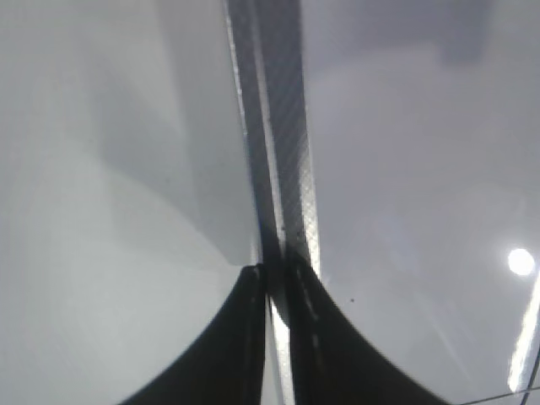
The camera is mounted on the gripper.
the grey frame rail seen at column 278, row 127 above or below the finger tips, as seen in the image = Above.
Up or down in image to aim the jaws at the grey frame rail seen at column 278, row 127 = Up.
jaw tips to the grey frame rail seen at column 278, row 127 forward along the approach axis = 2 centimeters.
